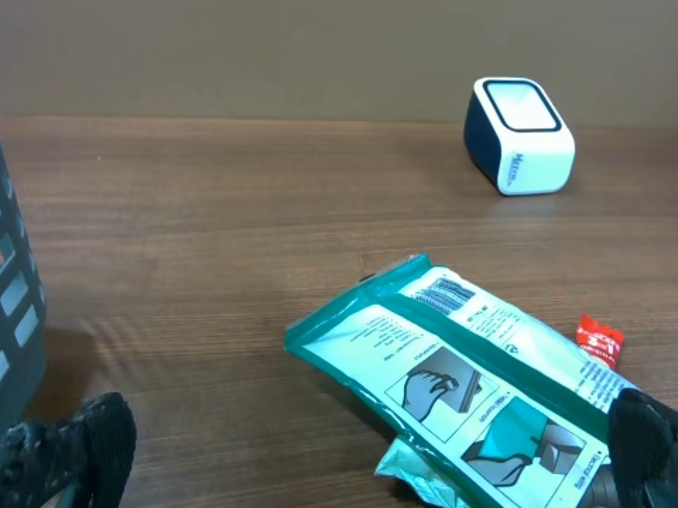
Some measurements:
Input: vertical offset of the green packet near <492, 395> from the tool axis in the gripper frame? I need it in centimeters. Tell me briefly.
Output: It's 9.7 cm down.
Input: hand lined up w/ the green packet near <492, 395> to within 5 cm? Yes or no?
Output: No
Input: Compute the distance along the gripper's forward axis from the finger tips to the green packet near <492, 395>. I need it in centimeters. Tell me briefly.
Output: 11.0 cm along the approach axis.
